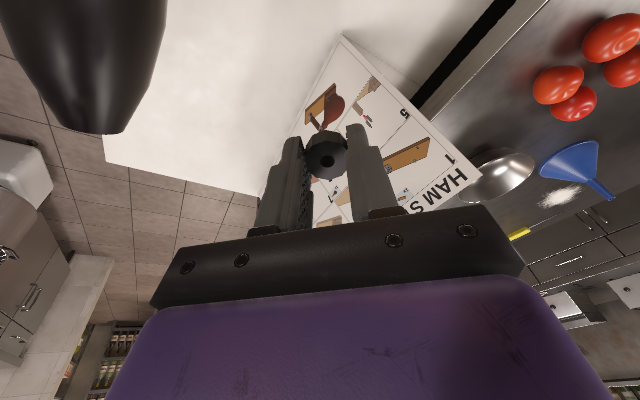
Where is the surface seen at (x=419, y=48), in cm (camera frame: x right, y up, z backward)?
(17.4, 26.4, -40.7)

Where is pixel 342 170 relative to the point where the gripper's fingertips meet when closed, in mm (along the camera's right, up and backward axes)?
(9, -14, 6)

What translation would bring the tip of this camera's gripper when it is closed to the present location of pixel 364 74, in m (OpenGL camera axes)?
(0.063, 0.159, -0.205)

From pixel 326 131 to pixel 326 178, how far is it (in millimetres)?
29

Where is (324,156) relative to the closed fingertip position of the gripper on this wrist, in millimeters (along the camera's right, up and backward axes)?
(-2, -4, -1)

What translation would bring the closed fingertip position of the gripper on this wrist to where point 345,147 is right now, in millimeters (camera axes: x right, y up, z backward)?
(10, -2, 15)

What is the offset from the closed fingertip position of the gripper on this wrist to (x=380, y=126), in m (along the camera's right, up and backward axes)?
(0.087, 0.079, -0.203)

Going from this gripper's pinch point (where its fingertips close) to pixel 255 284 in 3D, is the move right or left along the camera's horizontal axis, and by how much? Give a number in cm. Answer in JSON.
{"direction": "left", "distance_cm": 2.2}

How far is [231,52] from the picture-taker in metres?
0.378

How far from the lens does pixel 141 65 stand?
0.089m

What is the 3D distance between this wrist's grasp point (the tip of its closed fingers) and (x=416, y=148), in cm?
21.9

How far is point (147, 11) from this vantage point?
80 millimetres

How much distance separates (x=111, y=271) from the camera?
2528 mm

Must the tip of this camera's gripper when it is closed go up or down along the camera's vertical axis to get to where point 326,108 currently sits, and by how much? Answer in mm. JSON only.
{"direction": "up", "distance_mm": 132}

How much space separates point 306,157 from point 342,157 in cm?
2.1

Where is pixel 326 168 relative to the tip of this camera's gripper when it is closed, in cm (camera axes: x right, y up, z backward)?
(-0.1, -1.3, 0.7)

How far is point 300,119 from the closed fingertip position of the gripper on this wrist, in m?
0.347

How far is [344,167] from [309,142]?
0.026m

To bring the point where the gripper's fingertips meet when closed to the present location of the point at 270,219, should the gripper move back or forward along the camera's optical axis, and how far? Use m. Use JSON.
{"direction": "back", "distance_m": 0.058}

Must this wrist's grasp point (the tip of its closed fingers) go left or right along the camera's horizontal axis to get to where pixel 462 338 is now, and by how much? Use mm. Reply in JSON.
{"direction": "right", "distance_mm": 21}
